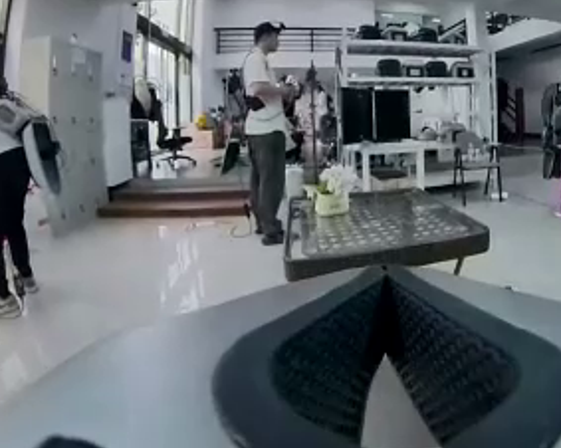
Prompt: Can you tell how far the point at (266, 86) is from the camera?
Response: About 88.4 in.

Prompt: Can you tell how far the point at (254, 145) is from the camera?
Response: About 97.3 in.

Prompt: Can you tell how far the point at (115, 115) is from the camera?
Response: About 147.0 in.

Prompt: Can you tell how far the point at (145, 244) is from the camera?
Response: About 113.3 in.

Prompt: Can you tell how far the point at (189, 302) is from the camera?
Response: About 80.3 in.

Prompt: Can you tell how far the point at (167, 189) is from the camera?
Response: About 150.3 in.

